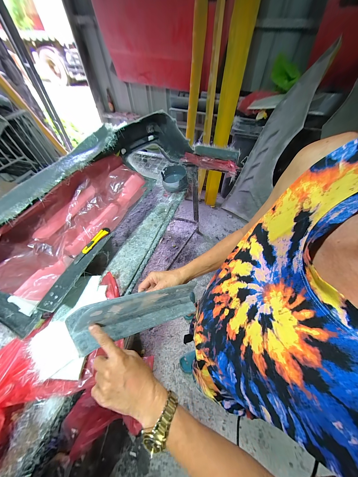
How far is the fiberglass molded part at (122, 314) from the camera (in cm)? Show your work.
Edges: (70, 336), (195, 285)
Real size across the line of sight ≈ 29.7 cm
Size in the image = √((195 − 70)² + (336 − 285)²) = 135 px
Focal length ≈ 160 px
Depth = focal length × real size ÷ size in the image = 160 × 29.7 ÷ 135 = 35.2 cm
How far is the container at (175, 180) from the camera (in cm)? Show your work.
Edges: (174, 164), (174, 192)
Real size across the line of sight ≈ 19.1 cm
Size in the image = 192 − 164 = 28 px
Depth = focal length × real size ÷ size in the image = 160 × 19.1 ÷ 28 = 109.1 cm
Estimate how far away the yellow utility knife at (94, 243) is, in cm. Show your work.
Edges: (81, 253), (108, 228)
Real size across the line of sight ≈ 16.2 cm
Size in the image = √((108 − 81)² + (253 − 228)²) = 37 px
Depth = focal length × real size ÷ size in the image = 160 × 16.2 ÷ 37 = 70.1 cm
